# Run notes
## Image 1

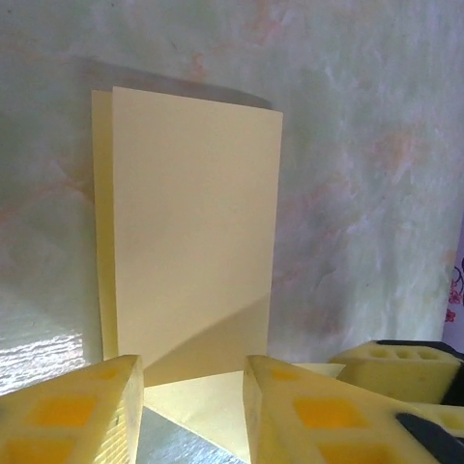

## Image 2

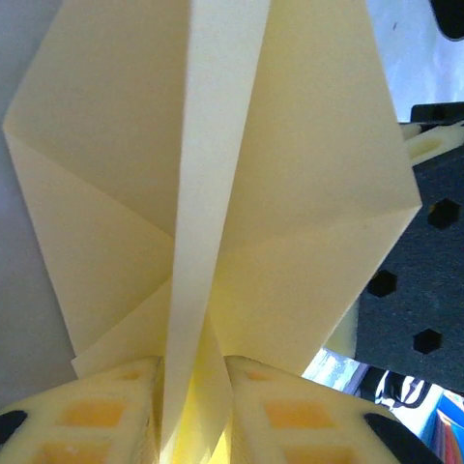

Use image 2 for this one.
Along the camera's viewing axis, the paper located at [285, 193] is 0.07m out.
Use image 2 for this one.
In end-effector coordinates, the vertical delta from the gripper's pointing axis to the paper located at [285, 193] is 0.04m up.
